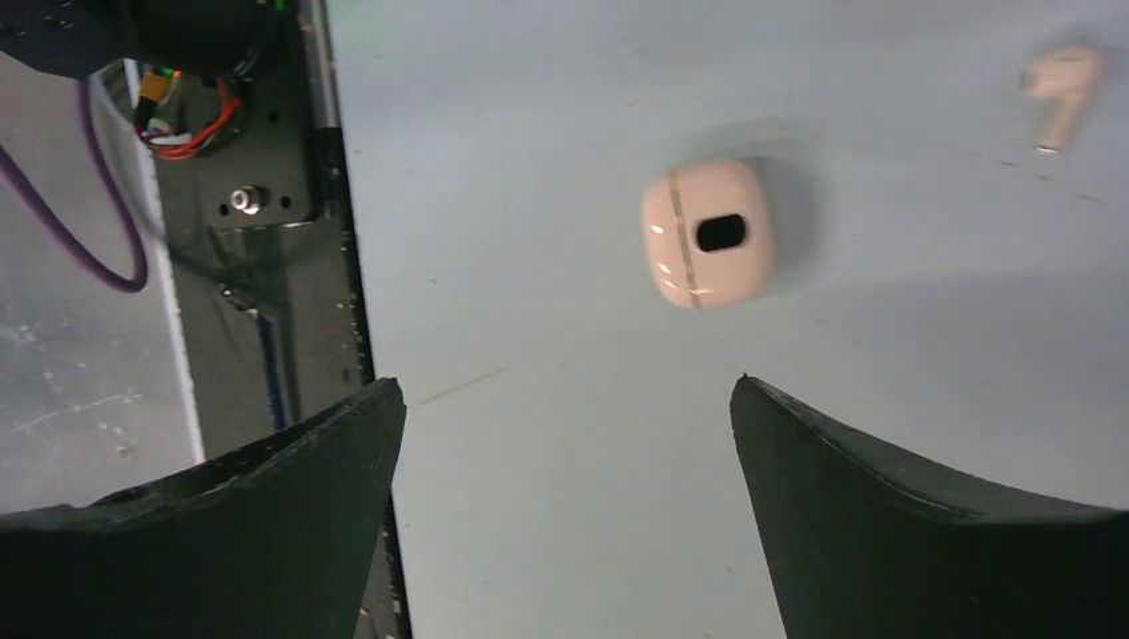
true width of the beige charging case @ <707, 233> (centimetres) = 4.5
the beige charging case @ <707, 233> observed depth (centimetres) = 20.5
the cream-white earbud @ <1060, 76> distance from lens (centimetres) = 17.7
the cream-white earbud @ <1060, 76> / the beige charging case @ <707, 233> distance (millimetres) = 117
